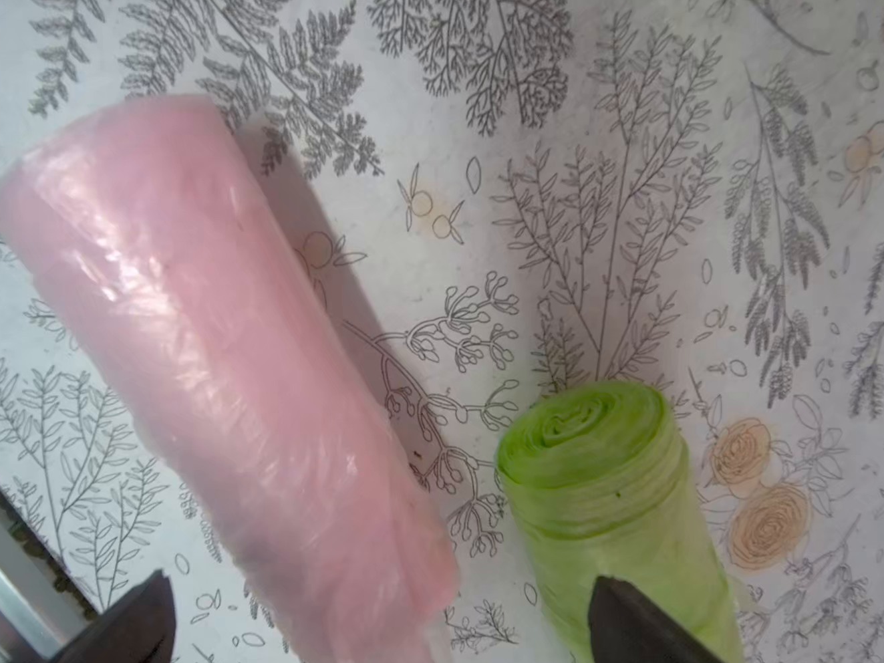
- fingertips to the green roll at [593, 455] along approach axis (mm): 39
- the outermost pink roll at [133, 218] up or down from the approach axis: up
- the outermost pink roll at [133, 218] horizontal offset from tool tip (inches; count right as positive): -2
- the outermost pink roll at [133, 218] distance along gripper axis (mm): 27
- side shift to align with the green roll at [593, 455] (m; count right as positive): 0.06
